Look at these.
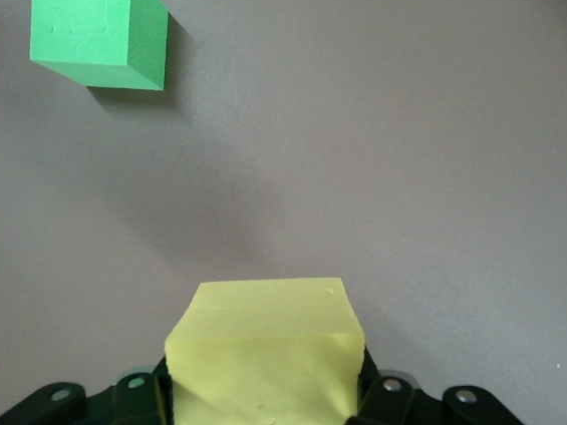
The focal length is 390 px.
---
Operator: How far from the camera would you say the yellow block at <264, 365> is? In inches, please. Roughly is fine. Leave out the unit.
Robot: 5
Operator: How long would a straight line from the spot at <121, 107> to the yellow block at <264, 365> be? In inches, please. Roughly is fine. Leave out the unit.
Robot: 10
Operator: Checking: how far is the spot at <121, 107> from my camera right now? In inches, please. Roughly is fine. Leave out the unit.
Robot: 12
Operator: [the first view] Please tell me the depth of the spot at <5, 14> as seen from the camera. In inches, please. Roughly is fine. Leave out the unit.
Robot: 12
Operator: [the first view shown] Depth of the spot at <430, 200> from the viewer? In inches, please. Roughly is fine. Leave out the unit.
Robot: 12
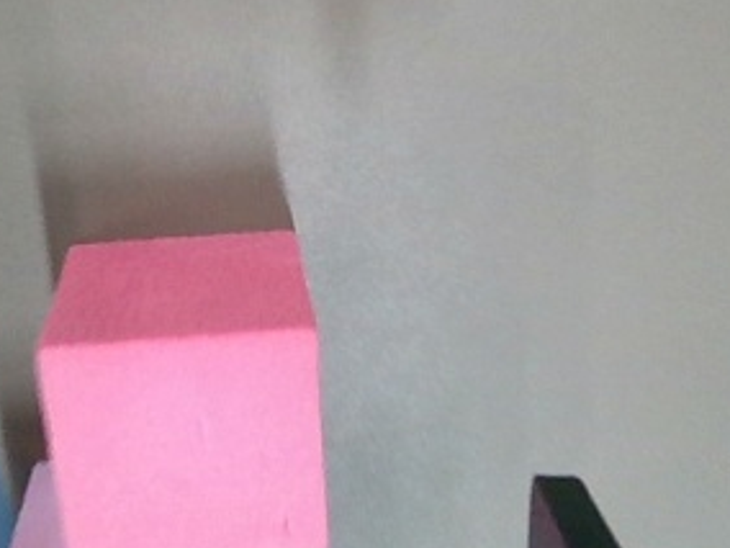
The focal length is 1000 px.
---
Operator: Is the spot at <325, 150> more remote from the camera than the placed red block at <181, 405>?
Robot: Yes
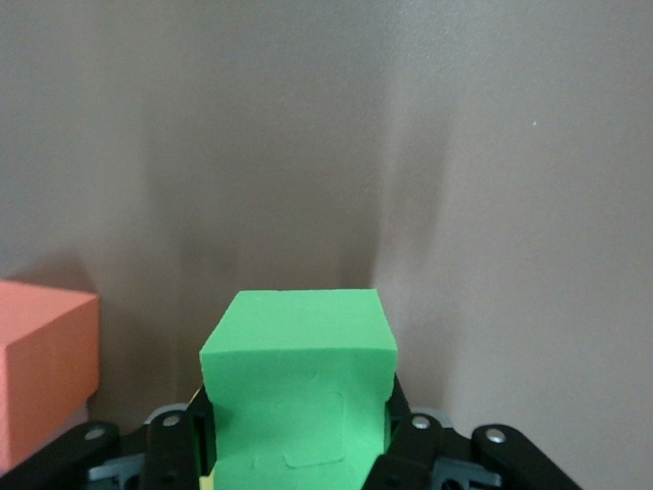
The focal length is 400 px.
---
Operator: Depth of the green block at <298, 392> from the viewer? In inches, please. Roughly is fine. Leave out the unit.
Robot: 5
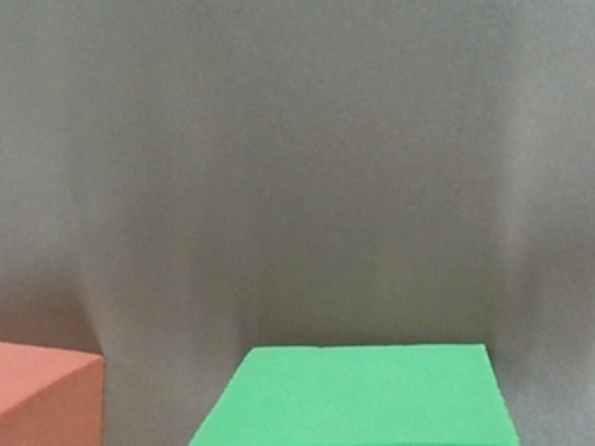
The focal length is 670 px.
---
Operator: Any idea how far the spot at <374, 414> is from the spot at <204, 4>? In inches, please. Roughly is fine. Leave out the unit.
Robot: 5
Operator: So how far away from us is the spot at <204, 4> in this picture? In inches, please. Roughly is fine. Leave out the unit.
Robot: 7
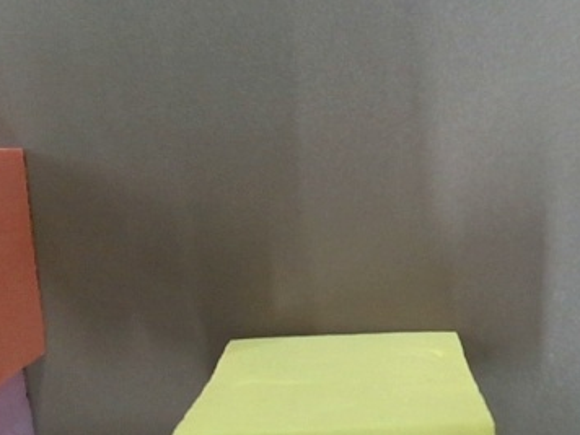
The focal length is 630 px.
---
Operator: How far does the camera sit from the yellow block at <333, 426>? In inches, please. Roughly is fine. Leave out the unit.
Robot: 5
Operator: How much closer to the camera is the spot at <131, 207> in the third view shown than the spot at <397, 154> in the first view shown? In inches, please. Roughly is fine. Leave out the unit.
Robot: 3
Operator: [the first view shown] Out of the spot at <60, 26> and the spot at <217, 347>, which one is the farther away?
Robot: spot at <60, 26>
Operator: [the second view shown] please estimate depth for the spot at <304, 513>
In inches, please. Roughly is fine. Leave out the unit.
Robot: 8
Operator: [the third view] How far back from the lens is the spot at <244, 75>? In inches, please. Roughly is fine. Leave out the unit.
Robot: 7
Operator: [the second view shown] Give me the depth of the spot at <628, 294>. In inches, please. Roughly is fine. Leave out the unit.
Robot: 11
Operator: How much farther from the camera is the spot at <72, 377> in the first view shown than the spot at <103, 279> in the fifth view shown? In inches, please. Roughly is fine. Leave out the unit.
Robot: 5
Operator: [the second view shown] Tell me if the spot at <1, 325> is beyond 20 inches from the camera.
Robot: No
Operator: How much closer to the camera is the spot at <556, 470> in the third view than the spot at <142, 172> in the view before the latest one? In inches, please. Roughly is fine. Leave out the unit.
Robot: 4
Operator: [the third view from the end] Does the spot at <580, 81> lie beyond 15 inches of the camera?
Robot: No
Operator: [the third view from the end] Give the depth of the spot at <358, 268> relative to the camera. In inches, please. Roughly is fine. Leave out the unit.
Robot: 8
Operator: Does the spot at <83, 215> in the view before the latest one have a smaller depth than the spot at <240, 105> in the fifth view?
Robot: No
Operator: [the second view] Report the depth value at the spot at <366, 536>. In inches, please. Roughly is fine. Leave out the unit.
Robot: 12
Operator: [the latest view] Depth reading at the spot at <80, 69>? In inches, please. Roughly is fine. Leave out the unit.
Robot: 7
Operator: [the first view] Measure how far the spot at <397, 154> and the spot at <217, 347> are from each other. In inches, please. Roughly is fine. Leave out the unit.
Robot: 9
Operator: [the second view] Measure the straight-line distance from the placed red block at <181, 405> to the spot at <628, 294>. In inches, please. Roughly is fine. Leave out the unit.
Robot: 6
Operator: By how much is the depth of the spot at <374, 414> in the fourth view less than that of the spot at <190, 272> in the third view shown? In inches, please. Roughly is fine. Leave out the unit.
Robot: 3
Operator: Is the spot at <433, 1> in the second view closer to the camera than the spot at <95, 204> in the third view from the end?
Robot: No
